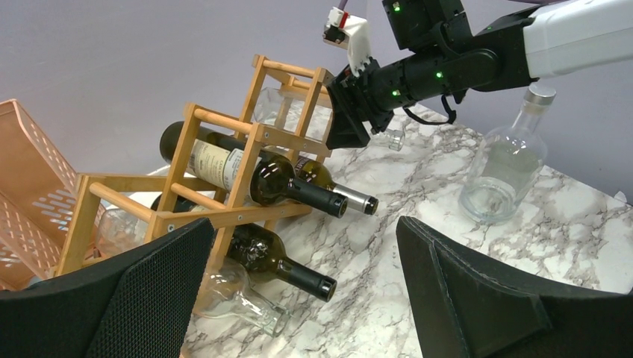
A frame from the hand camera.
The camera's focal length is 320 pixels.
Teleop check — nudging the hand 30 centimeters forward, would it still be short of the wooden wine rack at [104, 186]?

Nope.

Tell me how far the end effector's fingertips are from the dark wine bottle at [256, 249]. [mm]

Distance is 283 millimeters.

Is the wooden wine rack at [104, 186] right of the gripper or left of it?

It's left for the wooden wine rack at [104, 186].

